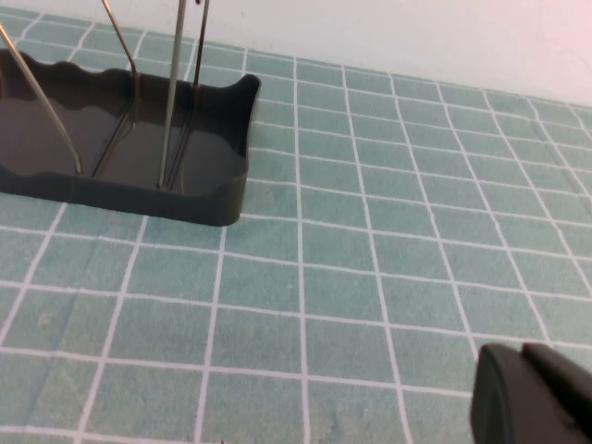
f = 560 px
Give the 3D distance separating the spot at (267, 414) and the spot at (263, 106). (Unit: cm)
approx. 28.9 cm
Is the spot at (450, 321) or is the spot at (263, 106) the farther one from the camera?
the spot at (263, 106)
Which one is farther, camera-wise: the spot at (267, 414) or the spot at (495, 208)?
the spot at (495, 208)
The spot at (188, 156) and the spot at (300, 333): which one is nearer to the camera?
the spot at (300, 333)
